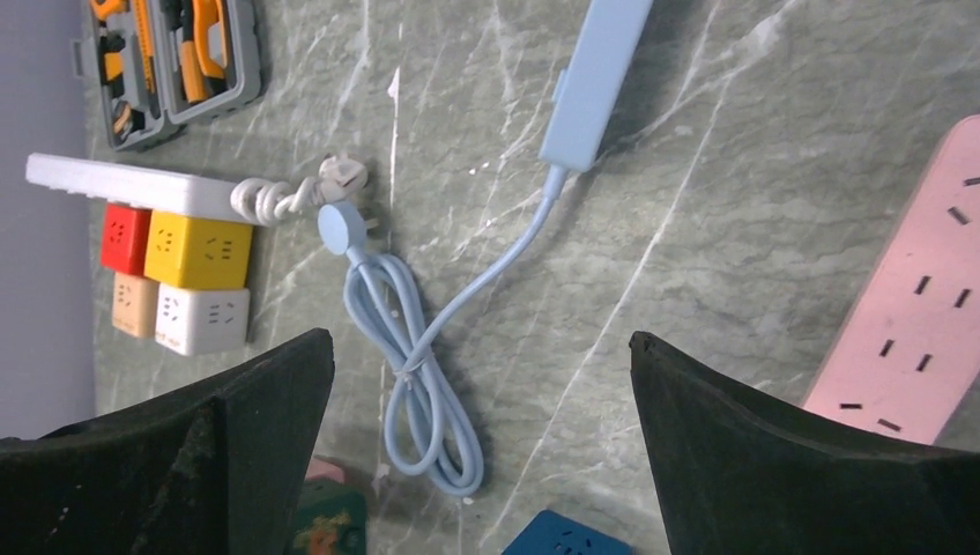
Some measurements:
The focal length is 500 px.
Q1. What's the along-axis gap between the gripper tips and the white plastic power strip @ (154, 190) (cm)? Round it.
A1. ~21 cm

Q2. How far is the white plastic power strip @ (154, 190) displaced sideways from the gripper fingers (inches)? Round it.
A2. 10 in left

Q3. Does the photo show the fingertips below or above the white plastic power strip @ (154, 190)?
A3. below

